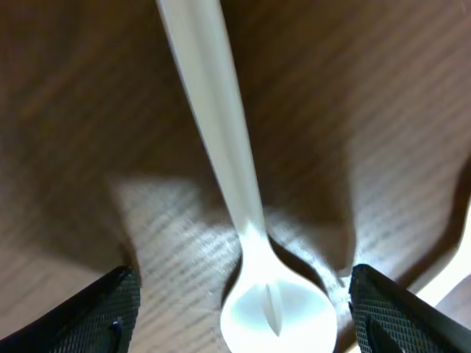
(1) gripper has to go left to reach the spoon at <279, 318>?
Solution: No
